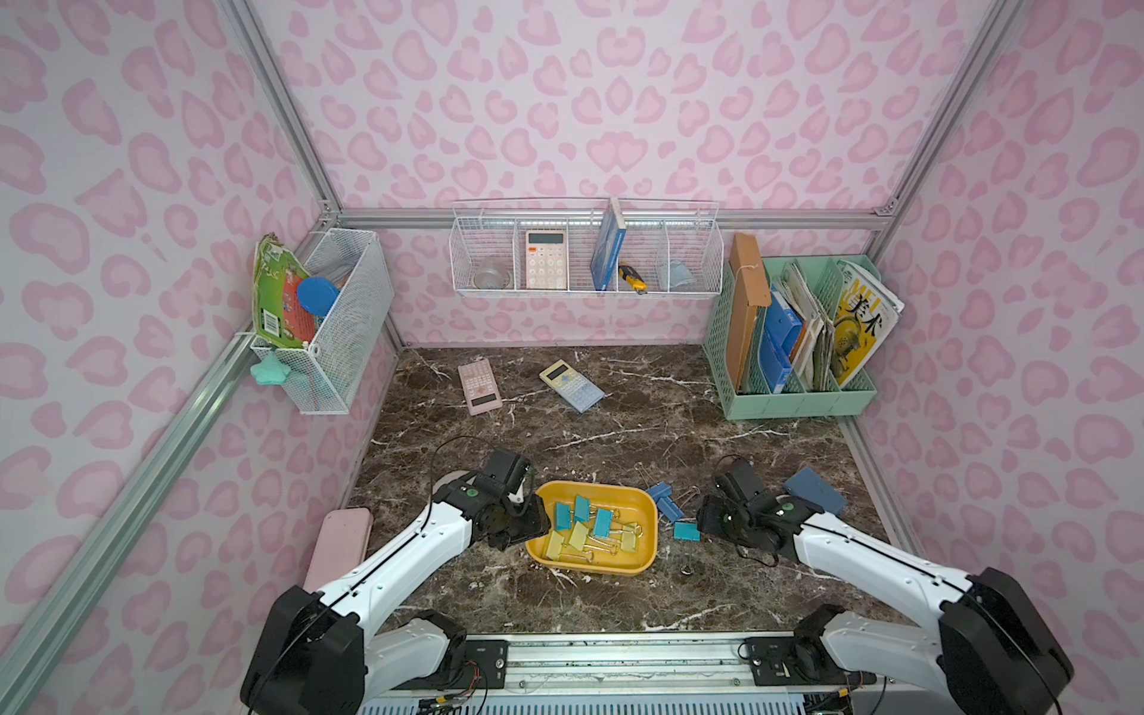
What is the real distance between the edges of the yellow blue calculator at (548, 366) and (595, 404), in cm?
17.0
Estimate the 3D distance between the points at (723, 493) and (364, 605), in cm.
50.7
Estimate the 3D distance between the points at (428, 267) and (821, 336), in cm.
91.4
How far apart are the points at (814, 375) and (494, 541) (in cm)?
82.3
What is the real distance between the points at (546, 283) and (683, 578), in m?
0.654
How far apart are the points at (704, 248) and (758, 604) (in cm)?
73.3
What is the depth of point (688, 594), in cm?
82.2
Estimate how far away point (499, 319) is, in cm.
120.6
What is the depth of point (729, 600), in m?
0.816
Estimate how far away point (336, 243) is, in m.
0.927
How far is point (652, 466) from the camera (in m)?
0.991
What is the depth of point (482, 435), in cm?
105.2
